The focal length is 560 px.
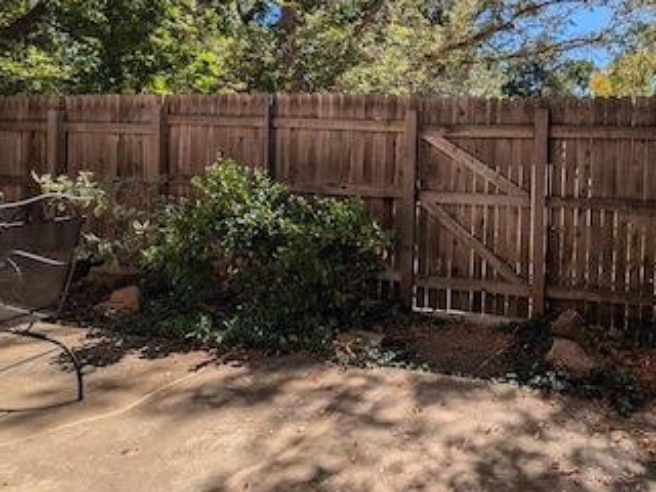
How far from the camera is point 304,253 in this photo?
14.8 feet

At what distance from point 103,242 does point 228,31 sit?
5.97 meters

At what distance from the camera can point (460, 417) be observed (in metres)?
3.28

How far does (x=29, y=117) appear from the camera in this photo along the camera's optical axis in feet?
22.1

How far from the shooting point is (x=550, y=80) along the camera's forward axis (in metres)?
21.2

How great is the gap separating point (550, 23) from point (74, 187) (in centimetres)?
808

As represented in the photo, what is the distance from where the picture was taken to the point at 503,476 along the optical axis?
8.85ft

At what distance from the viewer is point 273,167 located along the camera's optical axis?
217 inches

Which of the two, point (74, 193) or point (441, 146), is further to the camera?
point (74, 193)

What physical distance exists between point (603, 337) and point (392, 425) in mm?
2088

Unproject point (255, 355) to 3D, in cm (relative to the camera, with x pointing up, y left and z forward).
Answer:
(-75, 47, 433)

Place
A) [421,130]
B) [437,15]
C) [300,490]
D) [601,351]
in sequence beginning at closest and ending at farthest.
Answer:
[300,490]
[601,351]
[421,130]
[437,15]

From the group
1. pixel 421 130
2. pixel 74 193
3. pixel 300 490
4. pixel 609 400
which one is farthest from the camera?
pixel 74 193

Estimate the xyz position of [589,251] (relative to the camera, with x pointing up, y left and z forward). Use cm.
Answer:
(-5, -219, 447)

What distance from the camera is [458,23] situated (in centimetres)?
980

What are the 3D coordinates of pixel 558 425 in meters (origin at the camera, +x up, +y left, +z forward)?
(-0.98, -1.30, 3.14)

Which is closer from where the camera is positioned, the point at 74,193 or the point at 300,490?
the point at 300,490

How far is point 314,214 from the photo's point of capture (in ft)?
15.7

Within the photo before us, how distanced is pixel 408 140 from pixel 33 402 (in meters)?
3.16

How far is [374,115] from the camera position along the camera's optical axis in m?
5.01

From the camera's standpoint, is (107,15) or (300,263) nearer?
(300,263)

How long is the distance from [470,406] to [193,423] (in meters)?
1.54

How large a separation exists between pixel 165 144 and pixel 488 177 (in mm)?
3340
